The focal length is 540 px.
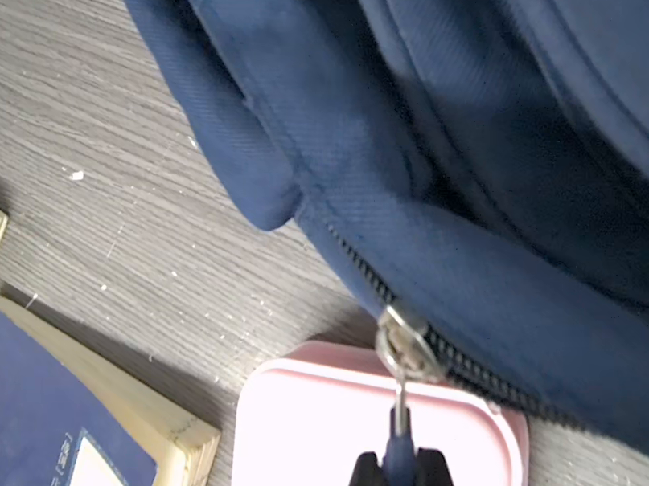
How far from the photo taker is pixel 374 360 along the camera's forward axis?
0.587 feet

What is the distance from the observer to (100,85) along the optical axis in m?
0.25

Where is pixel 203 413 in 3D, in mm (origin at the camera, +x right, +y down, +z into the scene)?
(-44, 59, 228)

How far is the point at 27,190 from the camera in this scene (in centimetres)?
27.0

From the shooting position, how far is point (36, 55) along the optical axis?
265 mm

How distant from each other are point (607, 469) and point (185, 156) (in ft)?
0.60

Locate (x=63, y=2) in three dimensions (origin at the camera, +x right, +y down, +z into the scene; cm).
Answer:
(-11.5, -10.3, 25.5)

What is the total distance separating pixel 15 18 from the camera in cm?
27.0

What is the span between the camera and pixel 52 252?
26.4cm

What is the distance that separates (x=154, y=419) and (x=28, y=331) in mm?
75

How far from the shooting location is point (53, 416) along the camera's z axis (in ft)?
0.79

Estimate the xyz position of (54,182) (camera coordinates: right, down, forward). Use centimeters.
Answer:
(-11.7, -2.7, 26.2)

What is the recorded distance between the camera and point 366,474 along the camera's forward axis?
0.284 ft

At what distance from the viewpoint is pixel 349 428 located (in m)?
0.16
